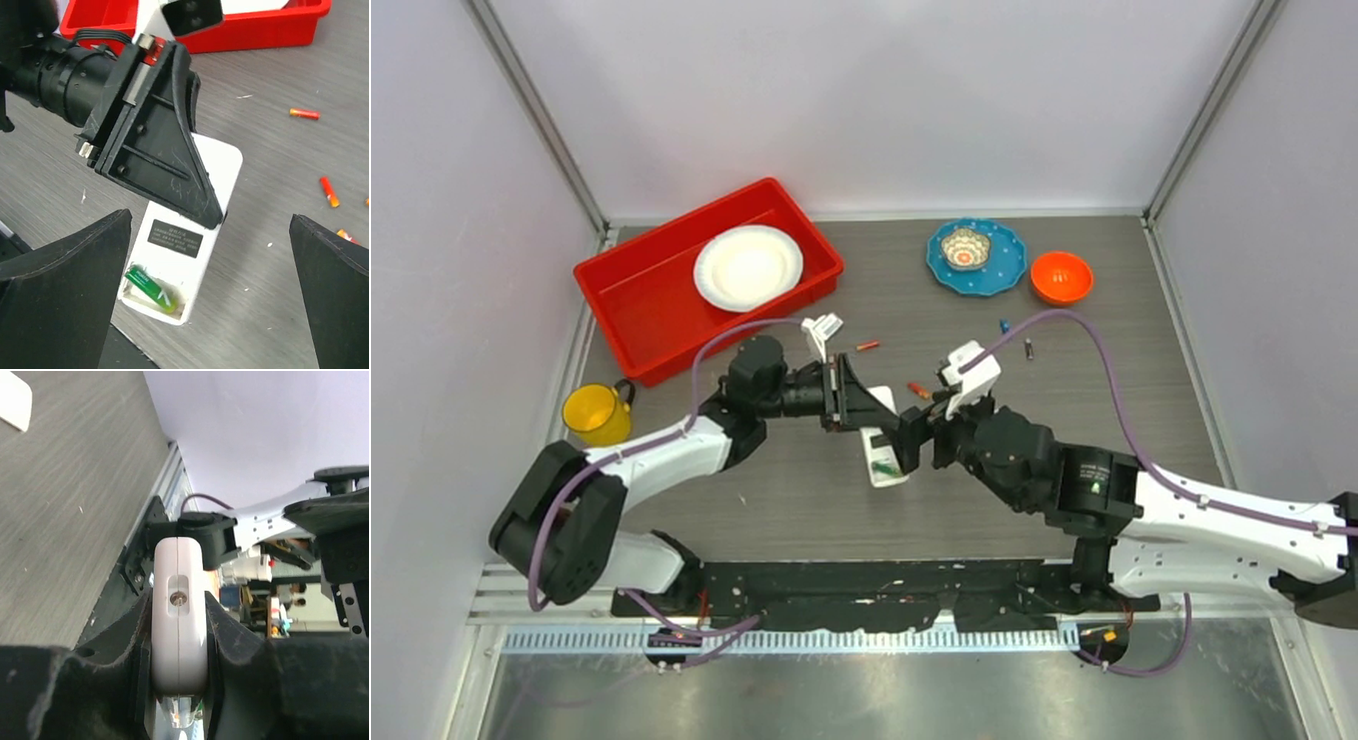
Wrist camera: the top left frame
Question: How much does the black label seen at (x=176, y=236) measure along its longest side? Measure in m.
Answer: 0.04 m

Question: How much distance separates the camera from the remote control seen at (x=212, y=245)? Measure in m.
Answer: 0.21 m

